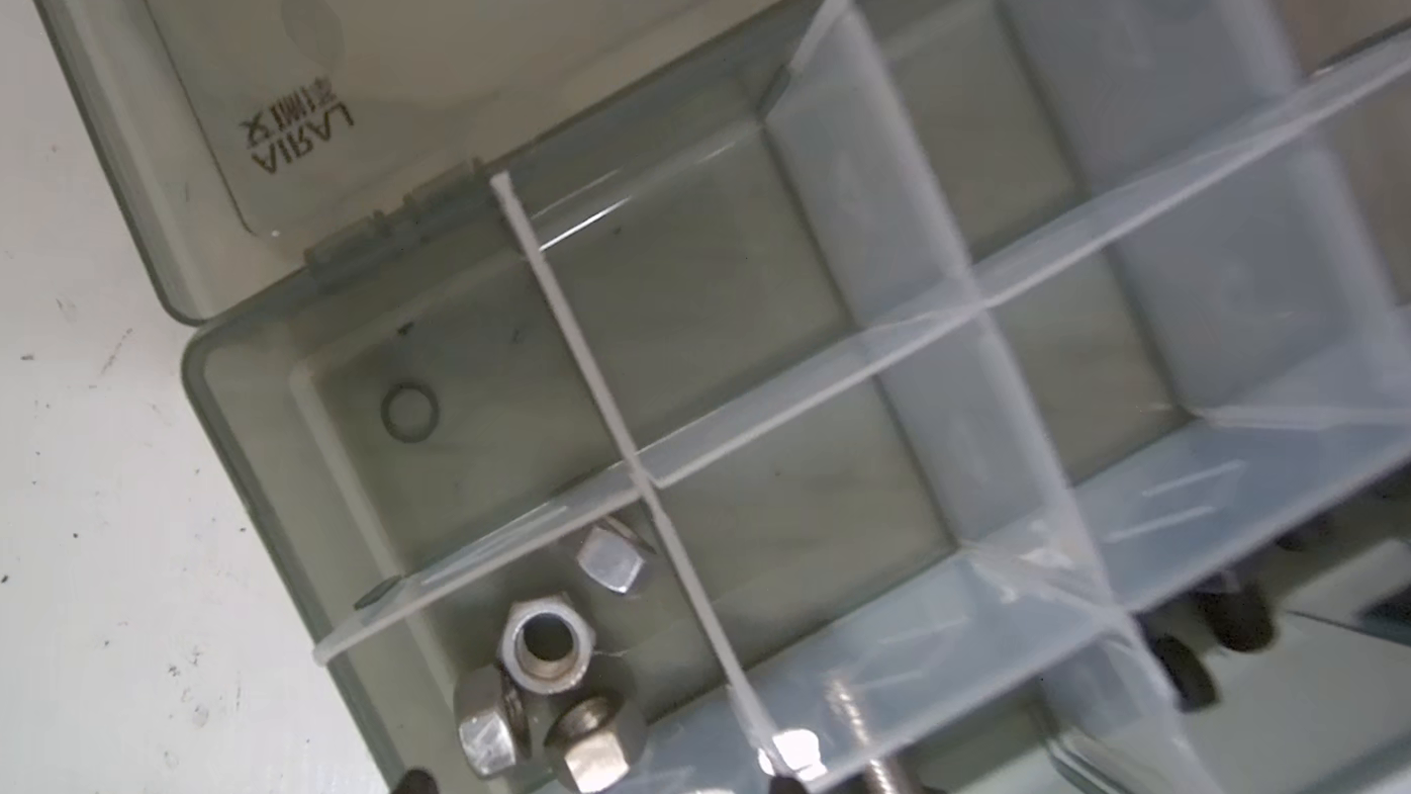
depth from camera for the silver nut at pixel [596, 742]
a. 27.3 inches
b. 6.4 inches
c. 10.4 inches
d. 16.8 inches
b
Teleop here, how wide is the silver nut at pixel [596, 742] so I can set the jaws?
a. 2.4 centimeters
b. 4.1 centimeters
a
